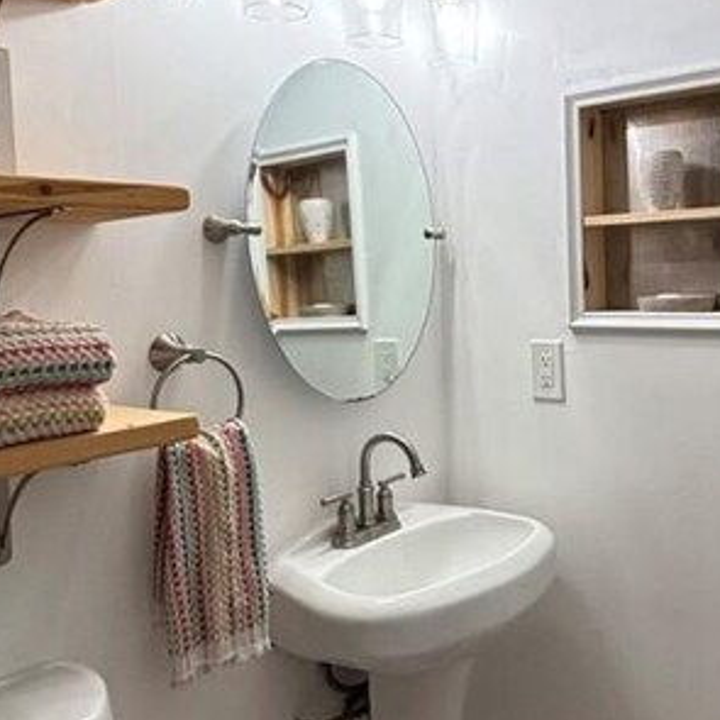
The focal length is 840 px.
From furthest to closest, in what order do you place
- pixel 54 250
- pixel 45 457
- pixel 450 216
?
1. pixel 450 216
2. pixel 54 250
3. pixel 45 457

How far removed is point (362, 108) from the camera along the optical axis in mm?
1679

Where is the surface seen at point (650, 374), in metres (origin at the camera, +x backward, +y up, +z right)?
(-1.53, -0.03, 0.55)

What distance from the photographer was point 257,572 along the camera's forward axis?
1.40m

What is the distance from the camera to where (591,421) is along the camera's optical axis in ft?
5.37

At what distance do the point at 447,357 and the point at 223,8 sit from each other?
2.79 ft

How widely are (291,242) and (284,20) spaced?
0.40 metres

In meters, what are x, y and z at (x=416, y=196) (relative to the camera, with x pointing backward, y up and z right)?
(-1.79, 0.35, 0.13)

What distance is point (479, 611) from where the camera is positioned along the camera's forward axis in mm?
1358

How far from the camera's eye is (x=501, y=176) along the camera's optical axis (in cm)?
173

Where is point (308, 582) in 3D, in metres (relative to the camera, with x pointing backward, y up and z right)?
(-1.46, -0.36, -0.07)

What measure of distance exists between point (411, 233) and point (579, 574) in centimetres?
79

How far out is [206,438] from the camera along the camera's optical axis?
1.38 metres

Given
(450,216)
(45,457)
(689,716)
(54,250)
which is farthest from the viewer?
(450,216)

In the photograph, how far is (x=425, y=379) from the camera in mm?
1870

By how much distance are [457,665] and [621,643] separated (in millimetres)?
363

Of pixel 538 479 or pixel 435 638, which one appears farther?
pixel 538 479

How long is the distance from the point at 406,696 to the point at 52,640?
58cm

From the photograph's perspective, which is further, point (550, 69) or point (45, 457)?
point (550, 69)

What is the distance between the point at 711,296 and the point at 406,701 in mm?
911

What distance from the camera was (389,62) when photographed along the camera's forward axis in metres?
1.75

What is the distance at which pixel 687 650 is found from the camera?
1.54 meters

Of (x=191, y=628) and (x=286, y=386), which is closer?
(x=191, y=628)
